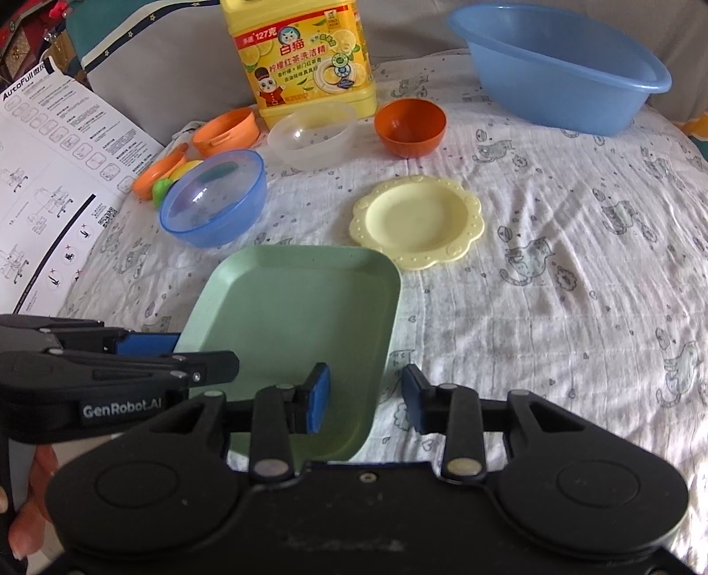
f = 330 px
On a centred gripper, which side is a bumper pad against the blue bowl at (215, 197) least needed, right or left?
1. left 2. right
2.
If you pull the large blue basin at (562, 67) toward the centre of the photo, on which side of it are you, left or right?
1. left 2. right
1.
